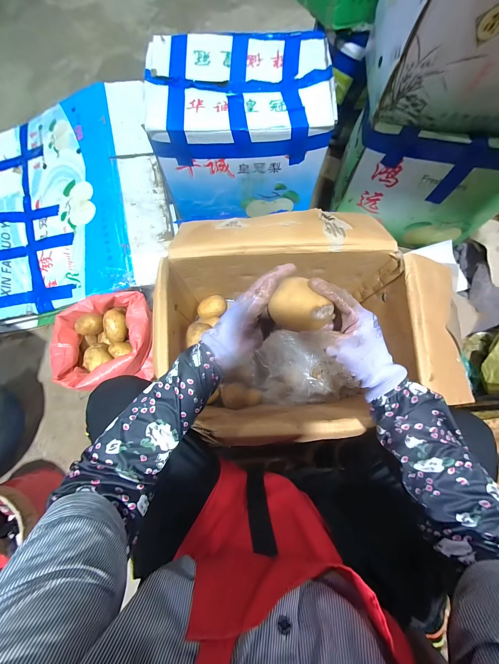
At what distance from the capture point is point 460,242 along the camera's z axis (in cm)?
82.0

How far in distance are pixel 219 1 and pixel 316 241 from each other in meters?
1.569

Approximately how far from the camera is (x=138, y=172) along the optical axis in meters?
0.791

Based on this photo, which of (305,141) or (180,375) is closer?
(180,375)

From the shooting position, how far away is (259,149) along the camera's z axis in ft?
2.033

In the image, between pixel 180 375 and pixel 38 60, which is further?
pixel 38 60

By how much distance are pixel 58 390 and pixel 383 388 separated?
97.3cm

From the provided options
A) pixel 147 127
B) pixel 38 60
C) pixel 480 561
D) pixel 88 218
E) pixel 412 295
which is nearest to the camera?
pixel 480 561

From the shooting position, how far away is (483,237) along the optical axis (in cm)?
77.2

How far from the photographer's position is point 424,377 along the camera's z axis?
1.426 ft

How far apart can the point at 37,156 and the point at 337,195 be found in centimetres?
102.2

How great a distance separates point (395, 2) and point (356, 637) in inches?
36.39

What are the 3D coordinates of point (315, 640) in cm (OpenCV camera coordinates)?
(5.4, 25.4, 20.4)

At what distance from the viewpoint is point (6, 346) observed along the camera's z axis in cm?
87.0

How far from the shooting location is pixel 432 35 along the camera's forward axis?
429 millimetres

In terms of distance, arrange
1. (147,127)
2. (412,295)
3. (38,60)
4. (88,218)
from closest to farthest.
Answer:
(412,295) → (147,127) → (88,218) → (38,60)

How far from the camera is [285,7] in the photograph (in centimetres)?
116.7

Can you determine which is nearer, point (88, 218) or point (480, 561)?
point (480, 561)

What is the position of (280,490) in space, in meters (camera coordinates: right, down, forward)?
(0.053, 0.266, 0.415)

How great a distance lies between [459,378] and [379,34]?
733 mm

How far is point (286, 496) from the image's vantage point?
0.408 m

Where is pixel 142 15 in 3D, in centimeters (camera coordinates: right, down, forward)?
(-48.5, -144.0, 112.4)

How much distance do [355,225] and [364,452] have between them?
0.493 meters
